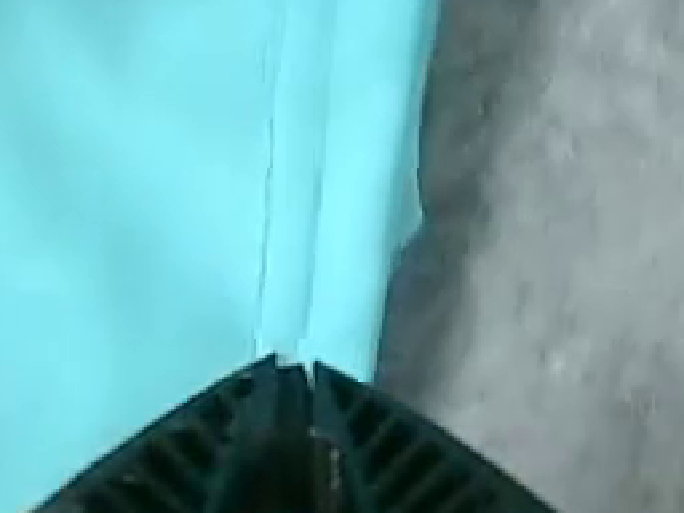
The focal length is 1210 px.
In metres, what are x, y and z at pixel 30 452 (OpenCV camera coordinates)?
(-0.052, 0.033, 0.205)

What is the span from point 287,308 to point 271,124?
0.030 m

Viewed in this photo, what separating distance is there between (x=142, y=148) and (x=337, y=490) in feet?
0.275

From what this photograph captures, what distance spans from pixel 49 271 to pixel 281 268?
37 mm

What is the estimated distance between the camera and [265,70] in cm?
17.9

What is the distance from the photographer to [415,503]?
107 millimetres

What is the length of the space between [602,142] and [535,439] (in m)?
0.056

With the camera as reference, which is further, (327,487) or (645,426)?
(645,426)

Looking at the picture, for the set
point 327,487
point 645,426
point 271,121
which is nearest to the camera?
point 327,487

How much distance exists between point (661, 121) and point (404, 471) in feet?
0.324

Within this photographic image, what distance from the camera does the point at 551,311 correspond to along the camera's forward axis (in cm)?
20.4

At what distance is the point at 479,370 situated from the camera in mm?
209

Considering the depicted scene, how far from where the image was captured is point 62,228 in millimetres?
191

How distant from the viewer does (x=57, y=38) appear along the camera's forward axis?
17.9cm

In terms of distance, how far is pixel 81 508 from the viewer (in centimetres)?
10.4

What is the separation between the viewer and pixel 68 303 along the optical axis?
0.640 feet

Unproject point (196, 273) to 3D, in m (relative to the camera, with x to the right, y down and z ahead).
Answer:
(-0.023, 0.003, 0.191)

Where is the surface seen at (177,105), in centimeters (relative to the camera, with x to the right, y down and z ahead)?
(-2.5, -2.3, 18.2)

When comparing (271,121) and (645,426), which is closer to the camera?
(271,121)

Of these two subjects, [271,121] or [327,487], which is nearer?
[327,487]

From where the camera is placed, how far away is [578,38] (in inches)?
7.29

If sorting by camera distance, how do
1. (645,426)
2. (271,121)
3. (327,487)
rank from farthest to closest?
(645,426)
(271,121)
(327,487)
